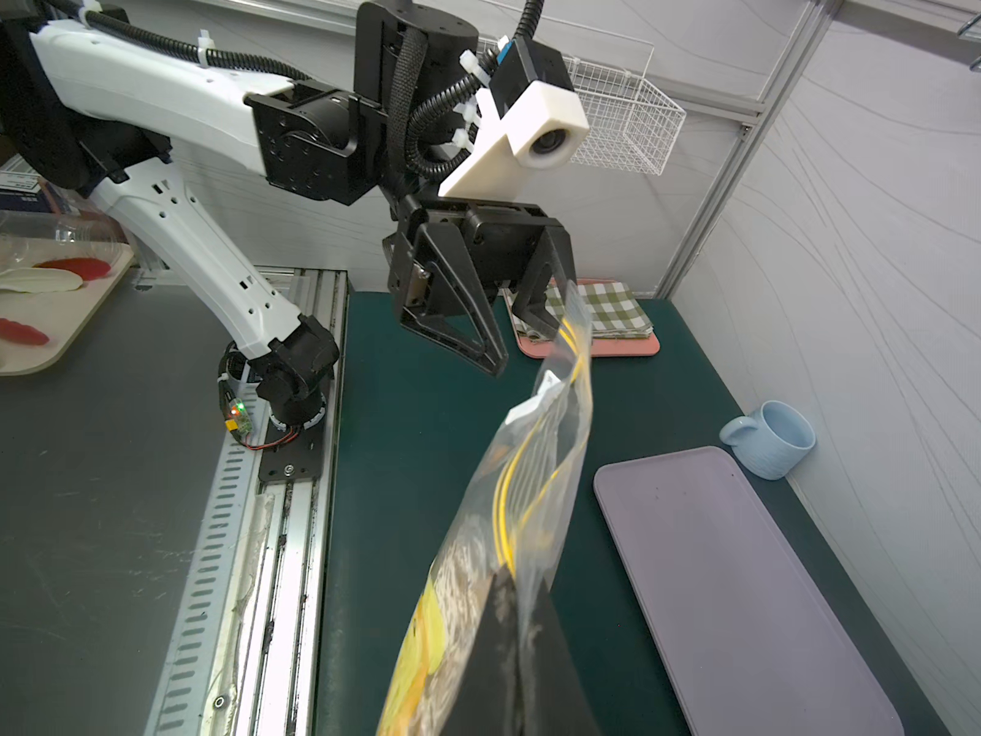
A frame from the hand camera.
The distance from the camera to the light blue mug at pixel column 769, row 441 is 668 millimeters.
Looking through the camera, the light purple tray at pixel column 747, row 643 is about 526 millimeters away.
